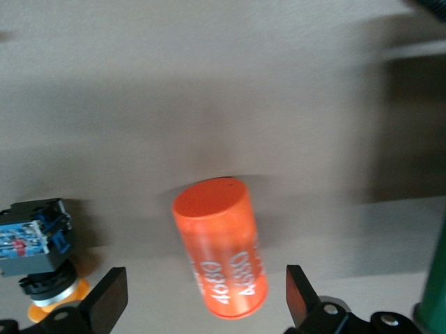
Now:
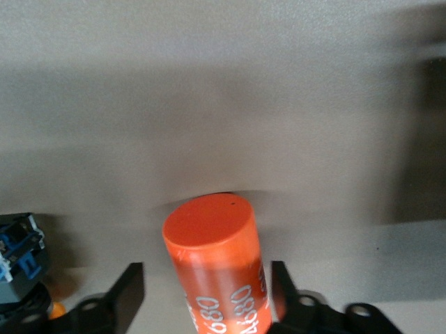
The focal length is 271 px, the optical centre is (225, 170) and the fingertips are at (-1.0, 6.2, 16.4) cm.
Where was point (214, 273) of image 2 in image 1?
[215, 240]
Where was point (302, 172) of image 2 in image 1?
[289, 158]
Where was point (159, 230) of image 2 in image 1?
[169, 209]
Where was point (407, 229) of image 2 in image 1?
[385, 208]
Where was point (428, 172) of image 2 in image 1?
[398, 156]
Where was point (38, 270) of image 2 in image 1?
[67, 247]
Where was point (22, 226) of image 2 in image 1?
[54, 209]
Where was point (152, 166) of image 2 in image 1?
[162, 156]
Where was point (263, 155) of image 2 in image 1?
[255, 144]
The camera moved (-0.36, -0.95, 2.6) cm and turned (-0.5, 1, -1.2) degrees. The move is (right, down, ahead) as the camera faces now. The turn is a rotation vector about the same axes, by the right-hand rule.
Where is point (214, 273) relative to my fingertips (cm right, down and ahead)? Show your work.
Match in image 1: (215, 240)
Lens distortion: small
Corrected for the turn = (215, 240) rotated by (0.5, -1, 1.2) degrees = (209, 237)
Parallax in y = 237 - 273 = -36 px
Pixels from centre = 237 - 170 = 67 px
Depth = (focal length × move down - pixels from centre × move ahead) / parallax = (271 × (-0.95) - 67 × 2.6) / (-36) = (-257.45 - 174.2) / (-36) = -431.65 / (-36) = 12.0 cm
Right of the camera = (x - centre x) × depth / focal length = (214 - 225) × 12.0 / 271 = -0.5 cm
Down from the camera = (y - centre y) × depth / focal length = (273 - 170) × 12.0 / 271 = 4.6 cm
From the fingertips = (right, down, depth) - fingertips = (-0.5, 4.6, 12.0) - (-1.0, 6.2, 16.4) = (0.5, -1.6, -4.4) cm
Between the fingers? no
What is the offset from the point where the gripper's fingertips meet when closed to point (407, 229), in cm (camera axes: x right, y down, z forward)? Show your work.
Match in image 1: (385, 208)
Lens distortion: small
Corrected for the turn = (385, 208) rotated by (0.5, -1, 1.2) degrees = (378, 208)
Parallax in x = 378 - 407 = -29 px
Pixels from centre = 378 - 225 = 153 px
Depth = (focal length × move right - pixels from centre × move ahead) / parallax = (271 × (-0.36) - 153 × 2.6) / (-29) = (-97.56 - 397.8) / (-29) = -495.36 / (-29) = 17.1 cm
Right of the camera = (x - centre x) × depth / focal length = (407 - 225) × 17.1 / 271 = 11.5 cm
Down from the camera = (y - centre y) × depth / focal length = (229 - 170) × 17.1 / 271 = 3.7 cm
From the fingertips = (right, down, depth) - fingertips = (11.5, 3.7, 17.1) - (-1.0, 6.2, 16.4) = (12.5, -2.5, 0.7) cm
Between the fingers? no
